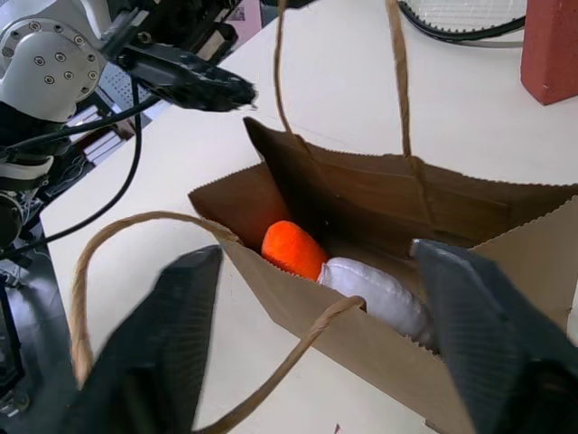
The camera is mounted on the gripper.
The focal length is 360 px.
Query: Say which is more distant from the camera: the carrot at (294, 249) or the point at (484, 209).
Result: The carrot at (294, 249).
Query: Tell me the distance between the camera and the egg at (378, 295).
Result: Approximately 0.219 m.
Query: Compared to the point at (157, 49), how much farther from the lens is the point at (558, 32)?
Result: Approximately 0.120 m.
